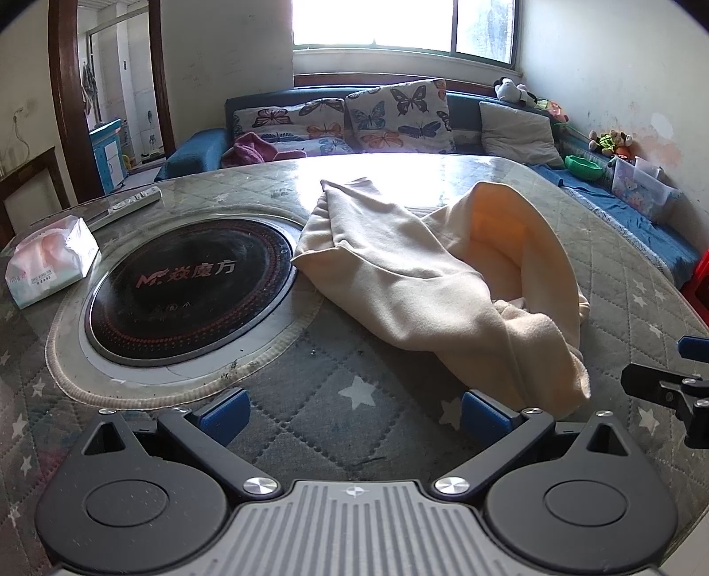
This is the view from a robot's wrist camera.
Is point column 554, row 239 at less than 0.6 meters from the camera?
yes
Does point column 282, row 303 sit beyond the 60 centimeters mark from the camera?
no
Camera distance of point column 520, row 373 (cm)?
15.2 centimeters
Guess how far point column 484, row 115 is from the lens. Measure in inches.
66.7 inches
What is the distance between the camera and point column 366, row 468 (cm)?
16.4 centimeters
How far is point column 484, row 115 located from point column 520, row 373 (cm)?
212.5 centimeters
